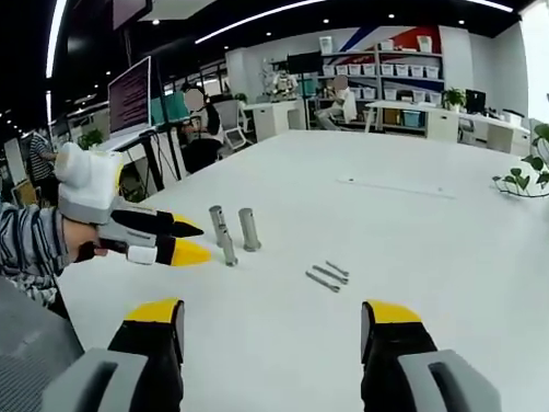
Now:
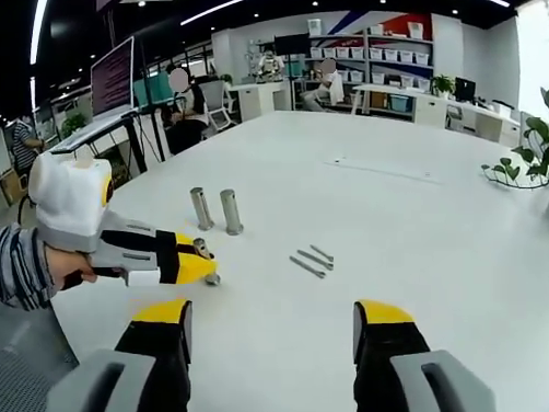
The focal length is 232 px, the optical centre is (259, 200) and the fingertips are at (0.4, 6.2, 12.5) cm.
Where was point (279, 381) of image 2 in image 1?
[288, 392]
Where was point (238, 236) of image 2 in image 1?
[256, 252]
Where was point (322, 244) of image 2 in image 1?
[337, 259]
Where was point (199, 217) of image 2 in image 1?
[217, 234]
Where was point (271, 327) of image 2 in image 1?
[285, 339]
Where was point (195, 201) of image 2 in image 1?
[214, 219]
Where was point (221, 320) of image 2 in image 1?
[232, 333]
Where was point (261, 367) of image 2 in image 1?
[271, 378]
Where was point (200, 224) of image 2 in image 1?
[218, 241]
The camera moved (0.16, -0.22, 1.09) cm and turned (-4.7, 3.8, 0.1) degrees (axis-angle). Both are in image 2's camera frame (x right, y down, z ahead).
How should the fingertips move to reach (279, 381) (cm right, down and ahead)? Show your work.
Same point in image 1: (288, 392)
Lens distortion: too large to triangulate
Depth ≈ 15.1 cm
Right of the camera ≈ 1.6 cm
Down from the camera ≈ 15.2 cm
From the fingertips = (right, down, depth) − fingertips = (1.6, 15.2, 15.1) − (0.4, 6.2, 12.5) = (1.2, 9.0, 2.6) cm
If I closed now, would that point be between the fingertips? no
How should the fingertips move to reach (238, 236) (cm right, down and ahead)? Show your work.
Same point in image 1: (256, 252)
Lens distortion: small
Corrected for the turn = (256, 252) rotated by (4.7, -3.8, -0.1) degrees = (241, 232)
Disparity in y = 232 − 236 = -4 px, too small to triangulate
Depth ≈ 32.6 cm
Right of the camera = (x − centre x) × depth / focal length = (238 − 259) × 32.6 / 232 = -3.0 cm
Down from the camera = (y − centre y) × depth / focal length = (236 − 200) × 32.6 / 232 = 5.1 cm
From the fingertips = (right, down, depth) − fingertips = (-3.0, 5.1, 32.6) − (0.4, 6.2, 12.5) = (-3.4, -1.1, 20.1) cm
If I closed now, would that point be between the fingertips? no
